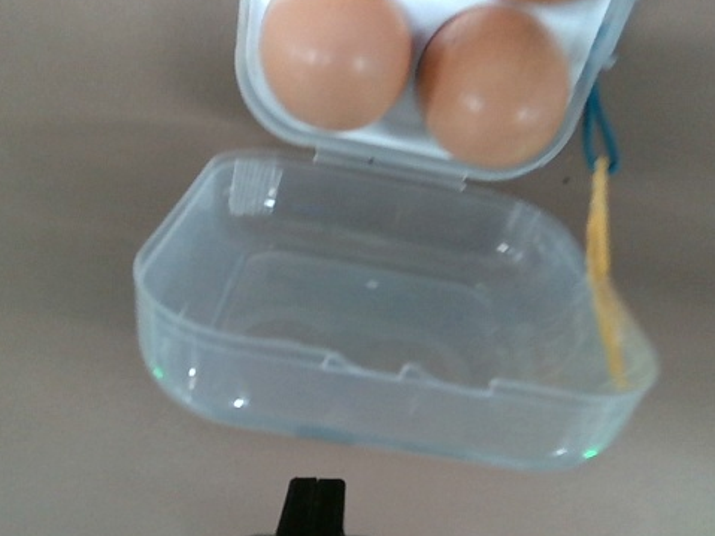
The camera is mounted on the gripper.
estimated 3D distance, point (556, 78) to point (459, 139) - 0.03 m
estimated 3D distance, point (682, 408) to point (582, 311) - 0.13 m
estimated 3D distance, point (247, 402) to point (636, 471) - 0.26 m
